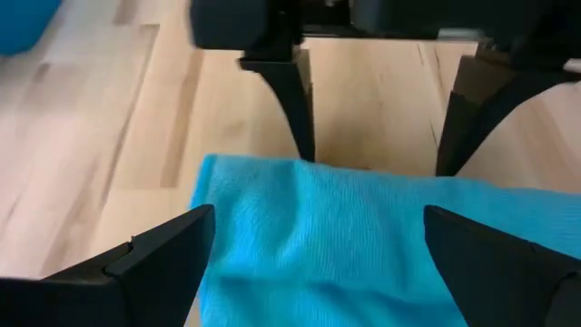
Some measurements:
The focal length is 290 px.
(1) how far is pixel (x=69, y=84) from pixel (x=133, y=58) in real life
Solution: 51 mm.
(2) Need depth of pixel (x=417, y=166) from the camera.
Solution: 182 mm.
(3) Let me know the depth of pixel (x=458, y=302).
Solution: 87 mm.
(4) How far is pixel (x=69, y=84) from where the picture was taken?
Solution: 222 mm.
